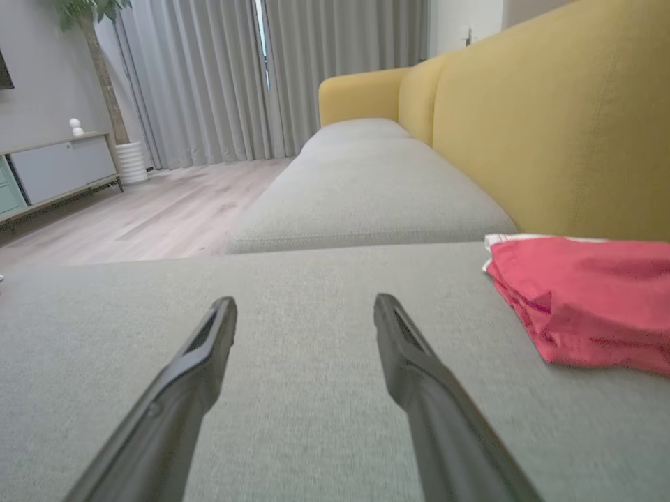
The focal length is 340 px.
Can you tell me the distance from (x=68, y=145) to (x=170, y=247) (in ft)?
4.923

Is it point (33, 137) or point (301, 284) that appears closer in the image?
point (301, 284)

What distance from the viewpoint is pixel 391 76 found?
262.5 centimetres

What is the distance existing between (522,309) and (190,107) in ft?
13.224

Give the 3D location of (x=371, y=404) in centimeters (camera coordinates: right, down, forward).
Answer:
(2.4, 9.9, 21.7)

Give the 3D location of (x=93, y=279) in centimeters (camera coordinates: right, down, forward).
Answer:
(-31.9, 3.7, 42.1)

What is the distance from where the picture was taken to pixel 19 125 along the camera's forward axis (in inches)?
89.26

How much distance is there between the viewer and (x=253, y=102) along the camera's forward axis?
357.2 centimetres

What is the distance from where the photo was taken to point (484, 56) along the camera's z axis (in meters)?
0.959

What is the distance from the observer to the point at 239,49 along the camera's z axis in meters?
3.393

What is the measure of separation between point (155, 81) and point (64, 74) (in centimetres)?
94.6

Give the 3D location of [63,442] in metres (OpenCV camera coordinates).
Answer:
(-0.177, 0.125, 0.196)

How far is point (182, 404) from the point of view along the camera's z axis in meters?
0.067

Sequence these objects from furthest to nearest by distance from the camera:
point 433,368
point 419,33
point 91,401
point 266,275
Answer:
point 419,33
point 266,275
point 91,401
point 433,368

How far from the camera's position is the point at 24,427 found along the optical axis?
206 millimetres

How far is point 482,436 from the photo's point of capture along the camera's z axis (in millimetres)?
63

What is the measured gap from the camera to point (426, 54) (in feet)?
10.982

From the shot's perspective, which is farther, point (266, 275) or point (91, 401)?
point (266, 275)

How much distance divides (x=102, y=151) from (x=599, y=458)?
331.0 centimetres

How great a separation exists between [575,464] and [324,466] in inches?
5.22

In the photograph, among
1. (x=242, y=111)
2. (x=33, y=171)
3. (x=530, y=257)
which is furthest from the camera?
(x=242, y=111)

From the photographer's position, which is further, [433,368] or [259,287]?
[259,287]

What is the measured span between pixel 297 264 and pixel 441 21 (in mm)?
2979
